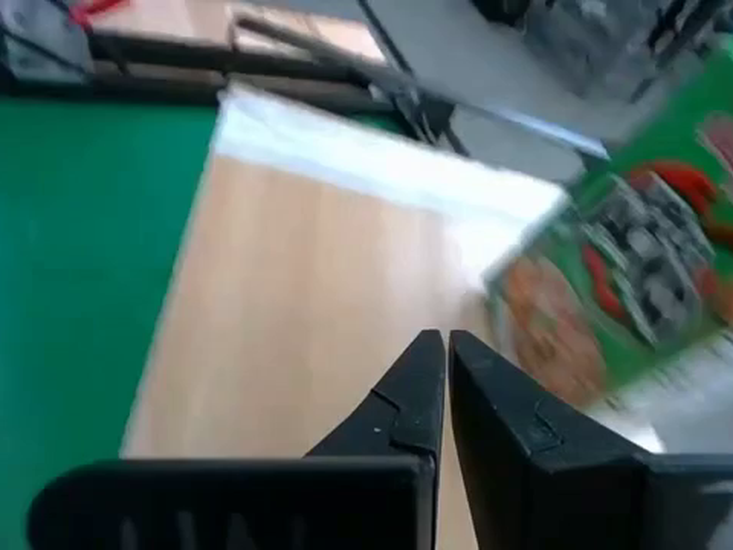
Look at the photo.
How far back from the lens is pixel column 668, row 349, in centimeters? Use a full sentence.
The distance from the camera to pixel column 668, row 349 is 13.8 centimeters.

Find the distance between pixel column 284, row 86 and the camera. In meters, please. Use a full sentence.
Measured from the camera, pixel column 284, row 86 is 0.480 meters away.

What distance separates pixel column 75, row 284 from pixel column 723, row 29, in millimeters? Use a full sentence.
The vector from pixel column 75, row 284 to pixel column 723, row 29 has a length of 4247 millimeters.

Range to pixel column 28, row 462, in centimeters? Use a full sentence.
From the lens, pixel column 28, row 462 is about 24.8 centimeters away.

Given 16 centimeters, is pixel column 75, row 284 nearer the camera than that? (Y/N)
N

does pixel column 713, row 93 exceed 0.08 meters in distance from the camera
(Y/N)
Y

